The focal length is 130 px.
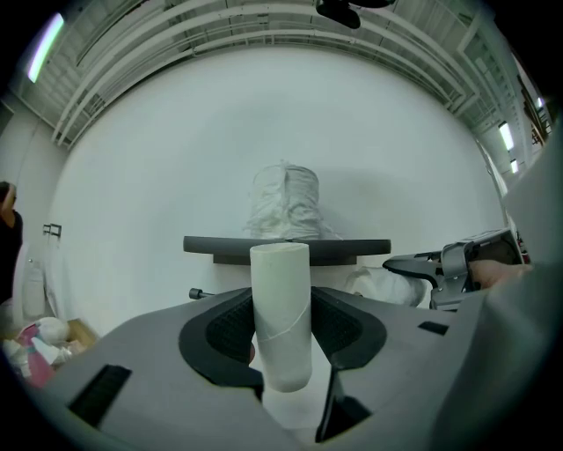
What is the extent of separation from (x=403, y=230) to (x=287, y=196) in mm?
308

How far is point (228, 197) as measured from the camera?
0.881 feet

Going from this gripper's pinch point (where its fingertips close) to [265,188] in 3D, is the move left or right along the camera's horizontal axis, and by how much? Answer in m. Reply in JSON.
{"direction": "left", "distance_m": 0.029}

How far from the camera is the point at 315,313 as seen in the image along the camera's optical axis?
8.0cm

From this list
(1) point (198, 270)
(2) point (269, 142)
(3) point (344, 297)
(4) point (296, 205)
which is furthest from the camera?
(2) point (269, 142)

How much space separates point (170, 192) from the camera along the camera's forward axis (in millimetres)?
271

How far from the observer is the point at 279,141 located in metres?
0.29

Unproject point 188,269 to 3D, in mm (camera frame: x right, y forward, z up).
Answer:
(-200, 246, -96)

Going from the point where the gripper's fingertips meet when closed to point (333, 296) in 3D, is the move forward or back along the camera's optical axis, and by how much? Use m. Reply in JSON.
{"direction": "back", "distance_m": 0.037}

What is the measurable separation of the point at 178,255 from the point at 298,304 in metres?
0.30

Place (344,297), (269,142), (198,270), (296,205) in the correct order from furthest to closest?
(269,142)
(198,270)
(296,205)
(344,297)

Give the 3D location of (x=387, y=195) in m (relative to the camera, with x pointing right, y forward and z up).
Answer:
(0.258, 0.270, 0.070)

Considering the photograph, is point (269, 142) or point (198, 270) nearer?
point (198, 270)

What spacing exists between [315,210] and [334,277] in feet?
0.50

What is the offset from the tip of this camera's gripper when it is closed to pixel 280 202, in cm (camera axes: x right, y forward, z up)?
(-0.9, 4.8, 8.0)

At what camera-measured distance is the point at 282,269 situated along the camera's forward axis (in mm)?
73

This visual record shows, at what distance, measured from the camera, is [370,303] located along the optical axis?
0.06 metres

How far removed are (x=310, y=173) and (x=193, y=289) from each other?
0.24 meters

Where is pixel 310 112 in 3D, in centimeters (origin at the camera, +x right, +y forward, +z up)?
(8.3, 31.2, 32.4)

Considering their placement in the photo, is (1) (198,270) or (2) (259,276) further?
(1) (198,270)

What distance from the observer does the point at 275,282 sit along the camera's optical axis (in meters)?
0.07

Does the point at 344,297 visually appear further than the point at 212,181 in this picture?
No

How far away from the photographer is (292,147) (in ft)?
0.94

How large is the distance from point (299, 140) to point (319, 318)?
0.34 meters

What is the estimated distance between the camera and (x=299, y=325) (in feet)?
0.24

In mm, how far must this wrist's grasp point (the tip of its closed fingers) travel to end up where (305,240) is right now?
62

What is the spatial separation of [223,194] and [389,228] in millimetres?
382
